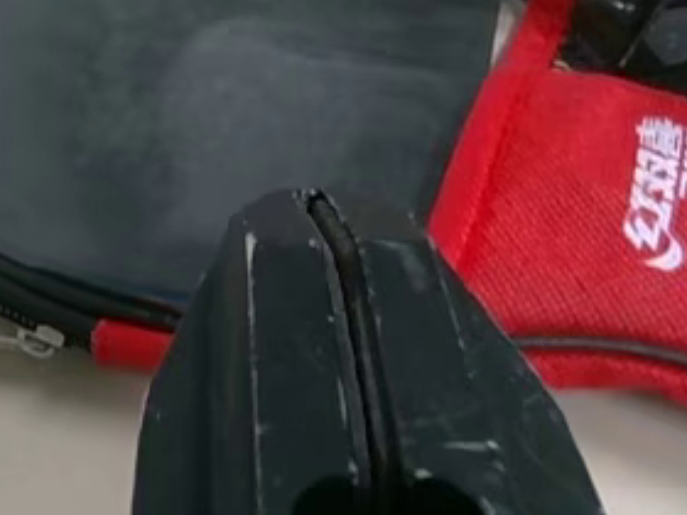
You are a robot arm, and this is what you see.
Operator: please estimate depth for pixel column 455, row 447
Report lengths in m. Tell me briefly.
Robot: The depth is 0.065m.
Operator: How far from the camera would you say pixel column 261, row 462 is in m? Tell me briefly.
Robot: 0.062m or so.
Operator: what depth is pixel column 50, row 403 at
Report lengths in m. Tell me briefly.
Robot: It's about 0.179m away.
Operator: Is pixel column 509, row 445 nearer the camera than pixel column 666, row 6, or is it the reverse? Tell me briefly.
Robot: Pixel column 509, row 445, I think.
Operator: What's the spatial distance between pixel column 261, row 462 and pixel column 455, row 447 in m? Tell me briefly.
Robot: It comes to 0.013m.
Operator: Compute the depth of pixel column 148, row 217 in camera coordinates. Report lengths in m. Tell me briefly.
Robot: About 0.180m.
